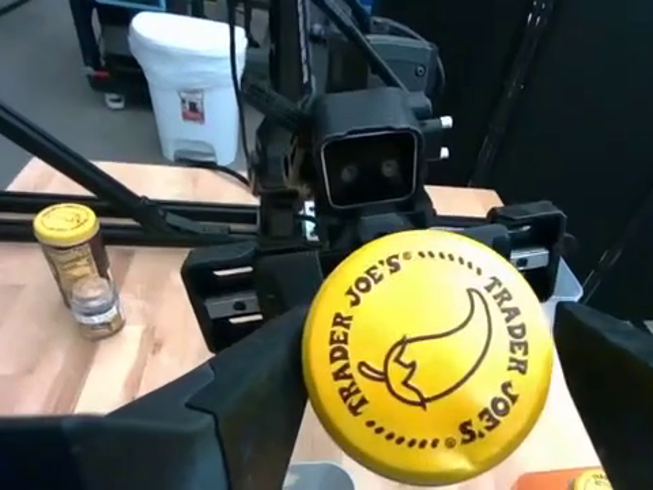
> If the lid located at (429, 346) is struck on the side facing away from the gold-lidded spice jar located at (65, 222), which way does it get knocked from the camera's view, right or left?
left
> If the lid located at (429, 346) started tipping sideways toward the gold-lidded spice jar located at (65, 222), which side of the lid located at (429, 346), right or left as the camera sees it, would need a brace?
left
